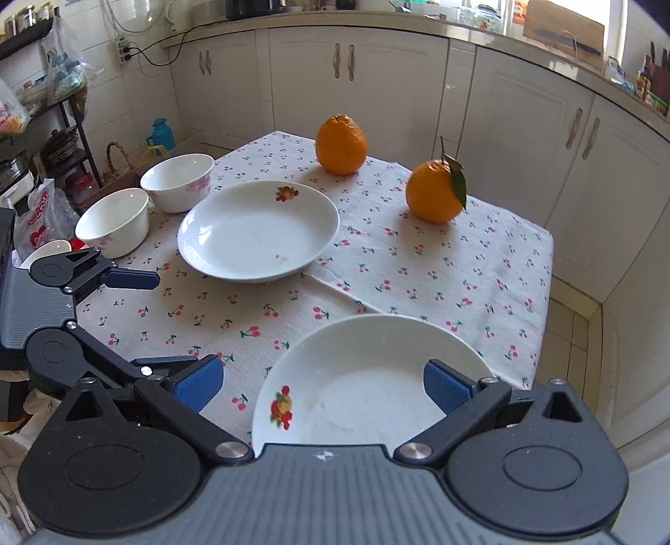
Input: Depth estimate for the spot at pixel (150, 139), please.
Output: ~1434 millimetres
Input: Does the gap between the lens and the spot at pixel (299, 29) exceed 500 millimetres? Write 1 for yes and 0 for no.
Output: 1
Input: Given 240 millimetres, is the spot at pixel (197, 157) nearer the camera than that? Write 1 for yes and 0 for no.
Output: 0
Input: In the actual world, the spot at pixel (150, 139) is how far from the spot at pixel (192, 380)?
Output: ~1853 millimetres
